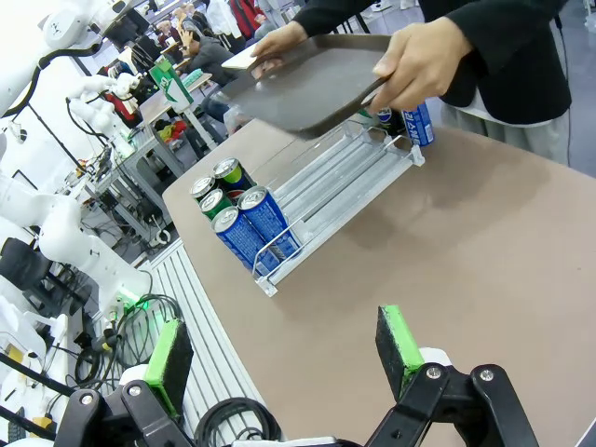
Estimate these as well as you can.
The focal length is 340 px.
Which one is less deep in the scene, the surface at <129, 155> or the surface at <239, 220>?
A) the surface at <129, 155>
B) the surface at <239, 220>
B) the surface at <239, 220>

Please tell me the depth of the surface at <249, 419> as seen from the camera.
A) 56cm
B) 99cm
A) 56cm

How far from the camera would you say the surface at <39, 290> is?
A) 141cm
B) 268cm
B) 268cm

is the surface at <414, 333> closer than 20cm to the camera
A) Yes
B) No
B) No

hey which is further back, the surface at <266, 14> or the surface at <533, 308>
A) the surface at <533, 308>
B) the surface at <266, 14>
B) the surface at <266, 14>

Please determine how far apart the surface at <239, 220> and the surface at <533, 308> are.
A) 74cm
B) 42cm
B) 42cm

